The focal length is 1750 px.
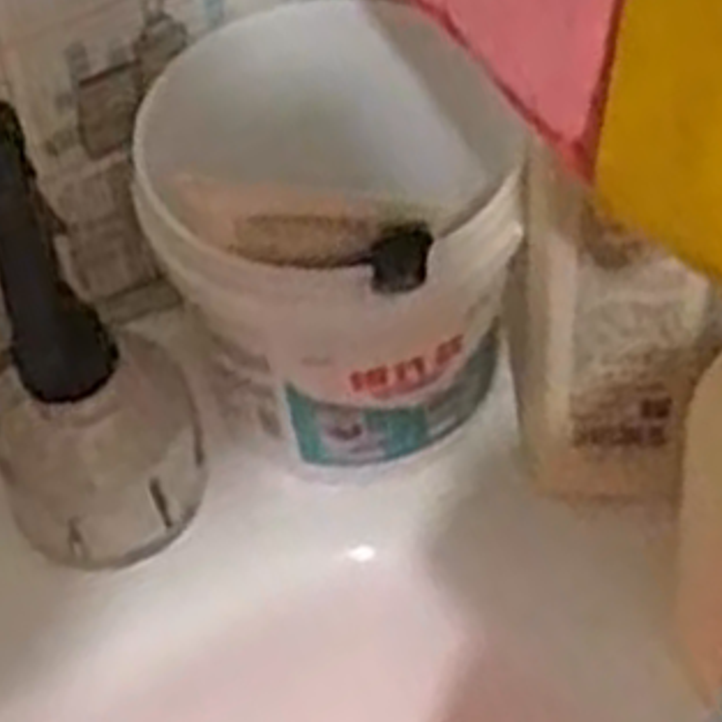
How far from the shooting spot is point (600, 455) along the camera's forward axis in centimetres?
57.4

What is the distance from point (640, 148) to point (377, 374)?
0.734 feet

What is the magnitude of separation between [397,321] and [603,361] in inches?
2.52

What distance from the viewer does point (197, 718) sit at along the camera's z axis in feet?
2.004

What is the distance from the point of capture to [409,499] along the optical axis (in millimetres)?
608

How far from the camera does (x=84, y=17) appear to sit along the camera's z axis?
0.566 m

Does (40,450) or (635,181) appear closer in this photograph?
(635,181)

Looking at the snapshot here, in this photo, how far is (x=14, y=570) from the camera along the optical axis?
60.1 cm

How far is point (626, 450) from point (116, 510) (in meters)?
0.166

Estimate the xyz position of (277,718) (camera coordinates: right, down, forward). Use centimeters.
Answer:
(-2.9, 12.3, 61.9)

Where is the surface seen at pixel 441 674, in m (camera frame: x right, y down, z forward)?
(0.028, 0.108, 0.620)

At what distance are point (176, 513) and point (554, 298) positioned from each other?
16.0 centimetres

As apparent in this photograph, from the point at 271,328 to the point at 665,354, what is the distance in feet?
0.398

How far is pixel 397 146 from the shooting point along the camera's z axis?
57.4cm

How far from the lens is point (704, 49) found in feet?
1.091

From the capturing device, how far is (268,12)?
1.904 ft

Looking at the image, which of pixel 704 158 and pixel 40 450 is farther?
pixel 40 450

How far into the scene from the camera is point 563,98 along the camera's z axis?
0.389 meters

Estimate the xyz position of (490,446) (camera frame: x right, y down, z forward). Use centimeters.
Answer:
(4.5, 2.9, 61.1)

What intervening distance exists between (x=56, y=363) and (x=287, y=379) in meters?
0.074
